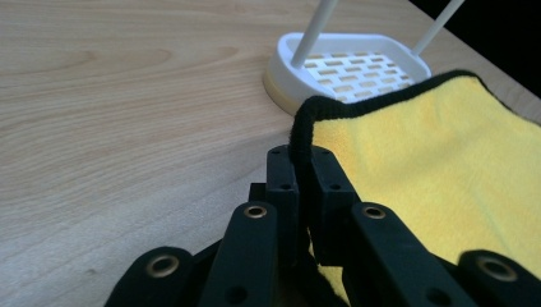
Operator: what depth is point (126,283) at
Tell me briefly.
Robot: It's 5.3cm away.
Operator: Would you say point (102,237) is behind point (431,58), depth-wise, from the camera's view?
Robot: No.
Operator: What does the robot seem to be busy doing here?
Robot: Gripping a cloth's edge
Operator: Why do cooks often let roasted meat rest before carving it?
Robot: To keep it juicy
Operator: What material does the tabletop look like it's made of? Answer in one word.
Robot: Wood
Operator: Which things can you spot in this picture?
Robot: A yellow cloth with a black border, a white slotted object with upright rods, and black gripper fingers.
